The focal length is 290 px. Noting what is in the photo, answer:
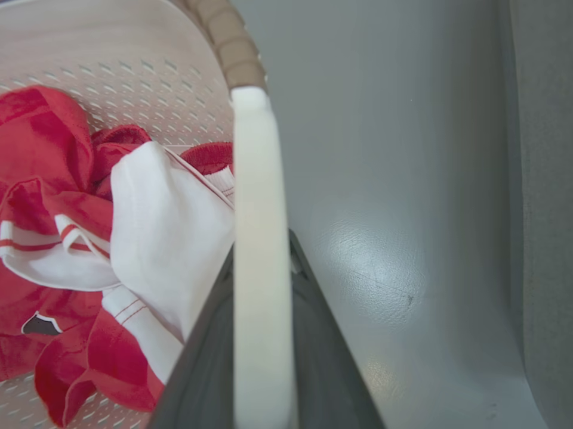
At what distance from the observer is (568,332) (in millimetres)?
214

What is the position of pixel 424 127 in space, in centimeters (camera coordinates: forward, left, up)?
(25.2, -11.3, 7.2)

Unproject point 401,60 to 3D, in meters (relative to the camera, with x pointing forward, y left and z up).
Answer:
(0.253, -0.096, 0.129)

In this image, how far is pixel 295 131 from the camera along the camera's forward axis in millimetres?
250

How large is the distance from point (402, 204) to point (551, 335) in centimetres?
13.6

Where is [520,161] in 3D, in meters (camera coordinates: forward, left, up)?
(0.236, -0.176, 0.040)

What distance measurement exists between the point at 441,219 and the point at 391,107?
0.331 ft

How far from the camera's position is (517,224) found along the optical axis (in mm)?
234

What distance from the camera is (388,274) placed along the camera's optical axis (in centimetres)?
25.0

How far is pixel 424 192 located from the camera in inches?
9.91

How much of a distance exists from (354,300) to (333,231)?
0.193 feet

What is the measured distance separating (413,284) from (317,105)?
6.63 inches

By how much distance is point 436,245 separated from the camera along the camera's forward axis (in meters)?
0.251

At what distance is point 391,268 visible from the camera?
250mm

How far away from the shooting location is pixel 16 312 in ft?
0.557

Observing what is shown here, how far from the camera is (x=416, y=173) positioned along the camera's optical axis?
252mm

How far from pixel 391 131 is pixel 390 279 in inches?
4.82

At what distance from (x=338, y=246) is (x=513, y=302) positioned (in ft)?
0.435
